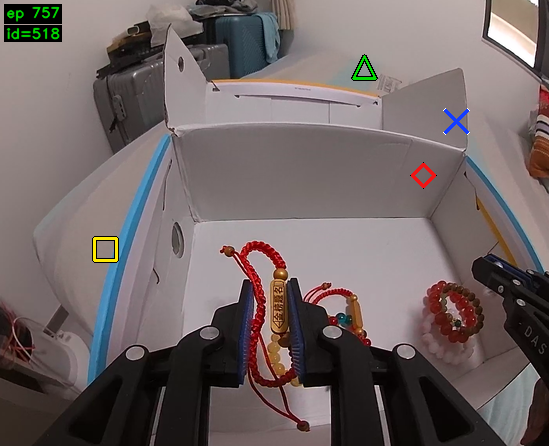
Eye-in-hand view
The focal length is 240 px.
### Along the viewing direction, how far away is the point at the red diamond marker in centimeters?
approx. 24.8 cm

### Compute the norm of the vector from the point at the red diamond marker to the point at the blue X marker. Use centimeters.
approx. 10.1 cm

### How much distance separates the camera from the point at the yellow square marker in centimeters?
approx. 25.1 cm

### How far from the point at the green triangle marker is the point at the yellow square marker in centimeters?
approx. 118.4 cm

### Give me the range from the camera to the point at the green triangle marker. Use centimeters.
approx. 89.9 cm

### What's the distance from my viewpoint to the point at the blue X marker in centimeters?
approx. 23.1 cm

